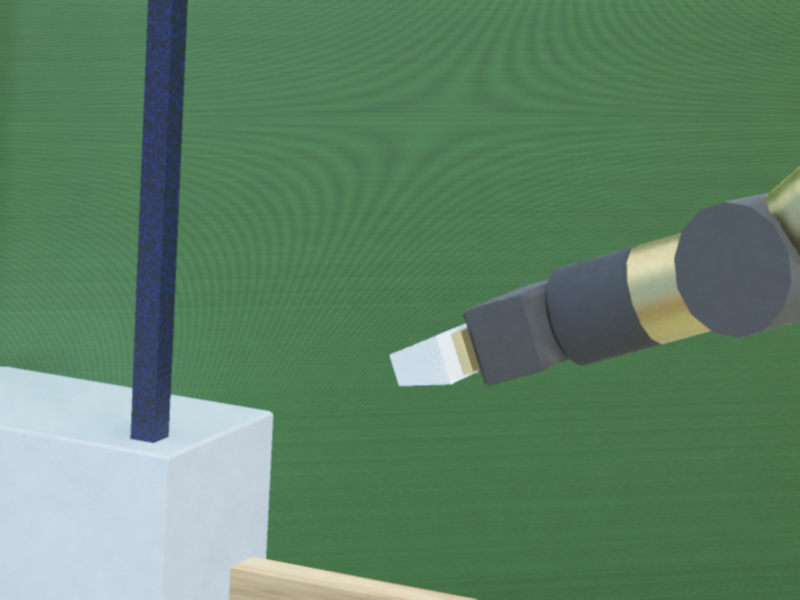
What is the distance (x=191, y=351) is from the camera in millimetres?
4621

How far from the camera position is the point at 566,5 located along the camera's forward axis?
15.442ft

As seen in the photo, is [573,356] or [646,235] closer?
[573,356]

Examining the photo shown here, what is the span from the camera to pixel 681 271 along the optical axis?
66.27 inches

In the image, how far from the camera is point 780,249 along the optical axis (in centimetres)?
164.5

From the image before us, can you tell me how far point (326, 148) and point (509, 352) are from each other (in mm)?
2919

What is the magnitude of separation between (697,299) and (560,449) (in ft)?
10.458

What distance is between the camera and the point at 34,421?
4241mm

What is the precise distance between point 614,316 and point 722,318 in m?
0.064

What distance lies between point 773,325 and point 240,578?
0.385 metres

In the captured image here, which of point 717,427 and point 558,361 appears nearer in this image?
point 558,361

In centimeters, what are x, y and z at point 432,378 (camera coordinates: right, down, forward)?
(1.7, 4.2, 172.9)

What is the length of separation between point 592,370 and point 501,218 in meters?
0.284

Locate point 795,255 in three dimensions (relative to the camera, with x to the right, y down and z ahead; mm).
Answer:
(201, -23, 1648)

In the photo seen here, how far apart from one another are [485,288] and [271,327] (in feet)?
1.087

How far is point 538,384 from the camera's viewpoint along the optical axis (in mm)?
4822

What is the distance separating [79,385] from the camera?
4.448 meters

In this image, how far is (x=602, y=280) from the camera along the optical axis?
5.618 feet

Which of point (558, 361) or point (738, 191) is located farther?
point (738, 191)

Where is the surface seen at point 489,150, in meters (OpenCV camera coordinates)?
(0.130, -0.217, 4.714)

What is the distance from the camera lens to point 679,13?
4772 millimetres
